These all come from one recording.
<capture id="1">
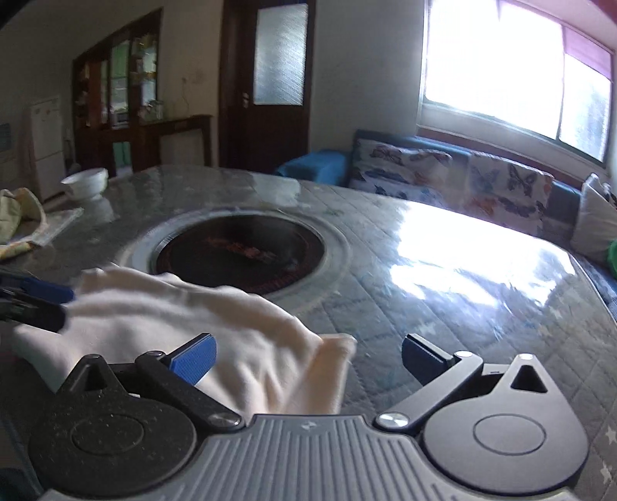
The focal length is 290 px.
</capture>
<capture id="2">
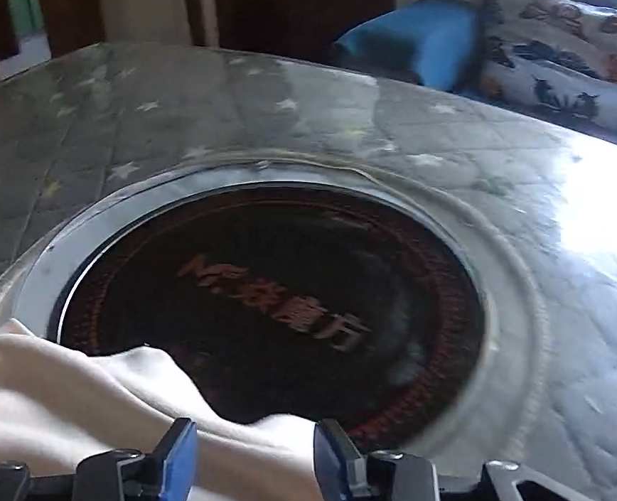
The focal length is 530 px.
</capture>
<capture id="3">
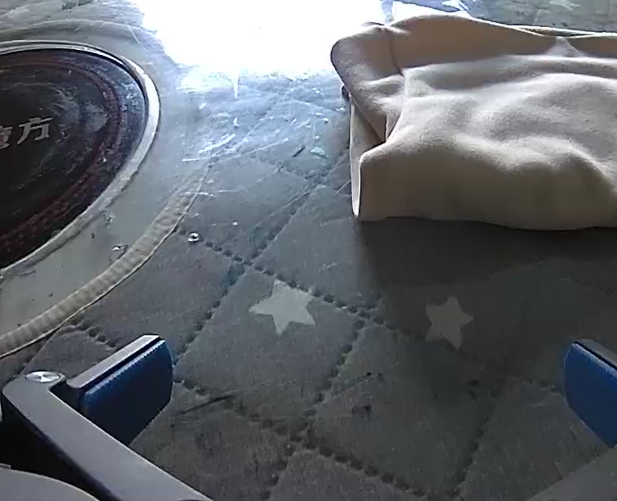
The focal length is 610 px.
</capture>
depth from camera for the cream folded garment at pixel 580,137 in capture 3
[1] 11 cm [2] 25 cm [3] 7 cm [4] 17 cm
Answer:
2
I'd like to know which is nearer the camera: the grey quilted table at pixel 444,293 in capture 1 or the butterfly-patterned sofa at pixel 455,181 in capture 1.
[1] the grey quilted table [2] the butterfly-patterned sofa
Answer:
1
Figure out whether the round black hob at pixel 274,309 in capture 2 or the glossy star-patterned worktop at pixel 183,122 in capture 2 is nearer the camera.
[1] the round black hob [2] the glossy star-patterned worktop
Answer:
1
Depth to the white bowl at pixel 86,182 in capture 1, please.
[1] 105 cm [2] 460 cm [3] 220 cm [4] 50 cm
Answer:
4
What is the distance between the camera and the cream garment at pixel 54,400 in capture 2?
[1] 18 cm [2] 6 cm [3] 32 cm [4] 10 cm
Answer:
1
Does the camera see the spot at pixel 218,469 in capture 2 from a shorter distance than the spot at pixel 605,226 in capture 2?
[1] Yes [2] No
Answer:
1
